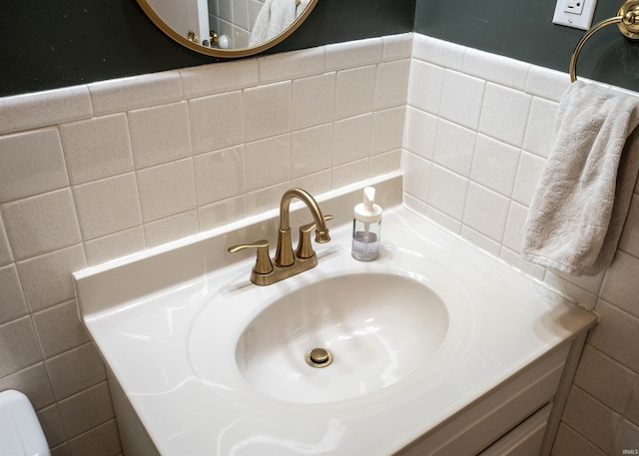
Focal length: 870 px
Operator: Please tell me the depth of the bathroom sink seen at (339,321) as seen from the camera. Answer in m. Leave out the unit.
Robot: 1.67
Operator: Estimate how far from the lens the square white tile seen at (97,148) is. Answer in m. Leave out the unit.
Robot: 1.42
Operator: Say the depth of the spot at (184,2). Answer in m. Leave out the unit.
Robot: 1.41
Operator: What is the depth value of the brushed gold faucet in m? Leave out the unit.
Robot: 1.60
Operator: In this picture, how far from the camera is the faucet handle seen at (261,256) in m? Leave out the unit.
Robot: 1.59
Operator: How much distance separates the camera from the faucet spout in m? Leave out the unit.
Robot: 1.60
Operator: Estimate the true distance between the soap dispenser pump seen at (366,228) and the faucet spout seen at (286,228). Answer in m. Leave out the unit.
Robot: 0.17
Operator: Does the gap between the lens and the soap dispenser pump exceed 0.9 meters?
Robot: yes
